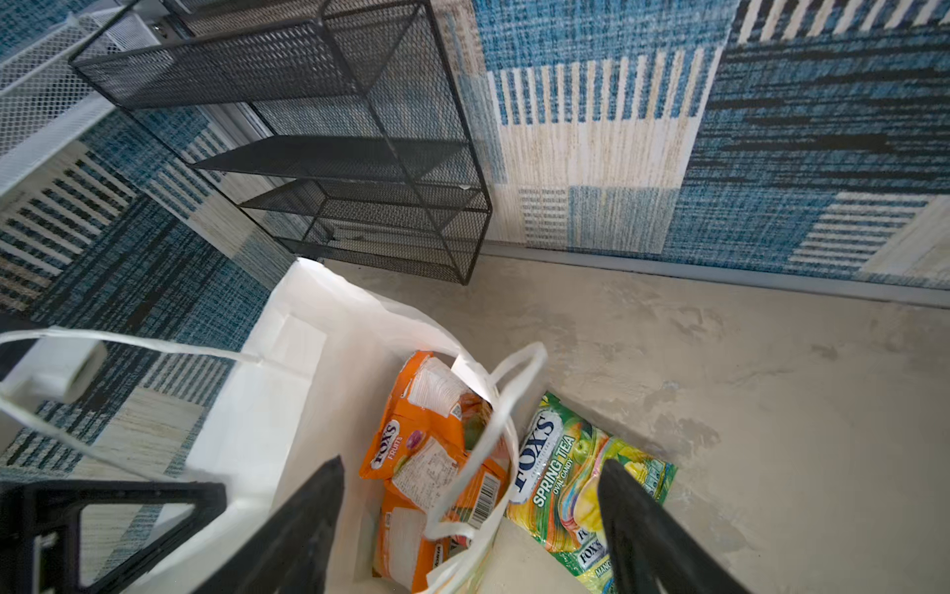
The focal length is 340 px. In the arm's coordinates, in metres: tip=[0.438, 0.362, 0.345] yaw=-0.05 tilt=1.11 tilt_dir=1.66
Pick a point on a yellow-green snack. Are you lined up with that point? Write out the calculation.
Yellow-green snack: at (565, 450)
Spot straight below the gripper: (545, 531)
Error right in the image ≈ 0.030 m
Error up in the image ≈ 0.067 m
Image right, in the arm's axes = (cos(yaw), sin(yaw)) = (cos(-0.05), sin(-0.05)) = (0.999, -0.050)
Image up, in the arm's axes = (-sin(yaw), cos(yaw)) = (0.050, 0.999)
Move = error right × image right + error up × image up = 0.030 × (0.999, -0.050) + 0.067 × (0.050, 0.999) = (0.033, 0.065) m
New position = tip + move = (0.438, 0.362) + (0.033, 0.065) = (0.471, 0.427) m
Length of the move = √(0.033² + 0.065²) = 0.073 m
Lined up (within 0.02 m)? 0.073 ≥ 0.02, so no
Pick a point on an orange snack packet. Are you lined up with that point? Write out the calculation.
Orange snack packet: at (407, 555)
Spot straight below the gripper: (545, 531)
Error right in the image ≈ -0.118 m
Error up in the image ≈ -0.016 m
Image right, in the arm's axes = (cos(yaw), sin(yaw)) = (cos(-0.05), sin(-0.05)) = (0.999, -0.050)
Image up, in the arm's axes = (-sin(yaw), cos(yaw)) = (0.050, 0.999)
Move = error right × image right + error up × image up = -0.118 × (0.999, -0.050) + (-0.016) × (0.050, 0.999) = (-0.119, -0.010) m
New position = tip + move = (0.438, 0.362) + (-0.119, -0.010) = (0.319, 0.352) m
Length of the move = √((-0.119)² + (-0.010)²) = 0.119 m
Lined up (within 0.02 m)? 0.119 ≥ 0.02, so no
